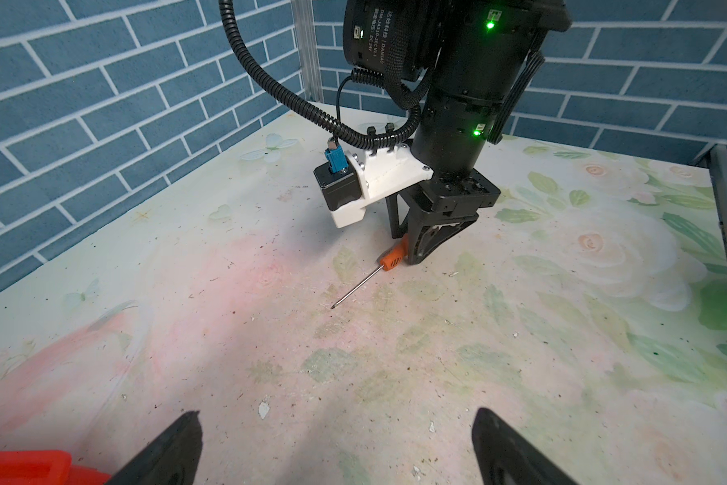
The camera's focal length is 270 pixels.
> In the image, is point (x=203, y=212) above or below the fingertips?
above
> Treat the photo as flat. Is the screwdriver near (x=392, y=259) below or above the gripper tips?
above
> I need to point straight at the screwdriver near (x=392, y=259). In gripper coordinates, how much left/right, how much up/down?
right by 6.7 cm; down by 5.2 cm
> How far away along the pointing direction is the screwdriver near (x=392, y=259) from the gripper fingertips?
21.4 cm
